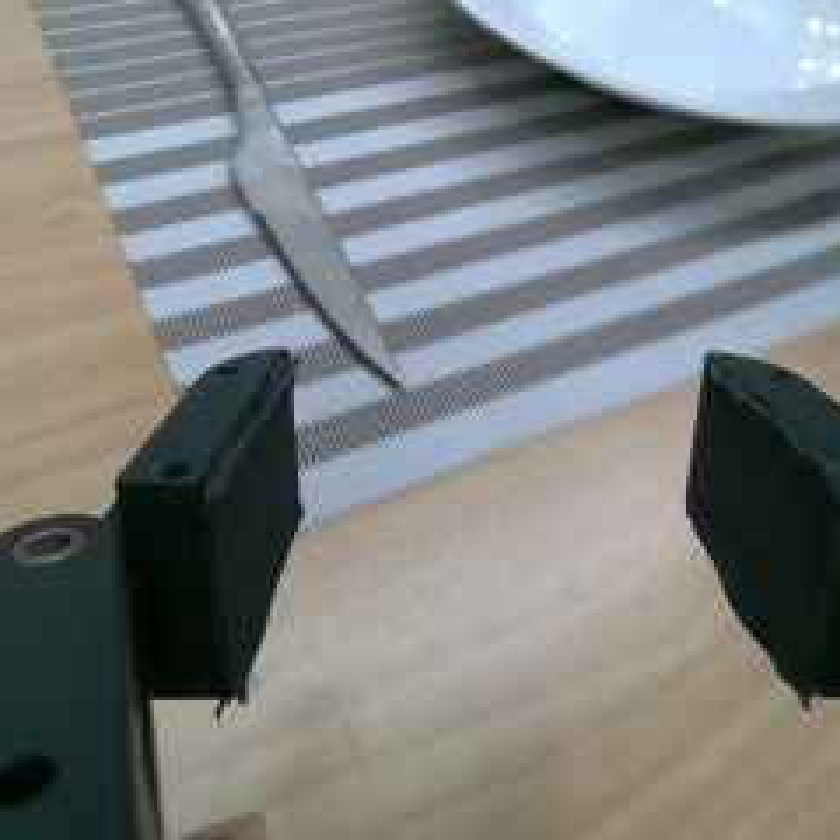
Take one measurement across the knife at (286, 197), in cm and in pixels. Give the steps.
Real size ≈ 1.9 cm
Endpoints: (254, 214), (310, 185)
Size in pixels = √((310 - 254)² + (214 - 185)²) = 63 px
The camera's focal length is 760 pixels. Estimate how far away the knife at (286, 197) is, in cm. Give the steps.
Distance from the camera = focal length · real size / size in pixels = 760 · 1.9 / 63 = 22.9 cm
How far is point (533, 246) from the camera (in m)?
0.23
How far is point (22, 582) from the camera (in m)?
0.07
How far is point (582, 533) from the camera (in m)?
0.18
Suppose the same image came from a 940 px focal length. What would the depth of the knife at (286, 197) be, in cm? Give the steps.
Distance from the camera = focal length · real size / size in pixels = 940 · 1.9 / 63 = 28.3 cm
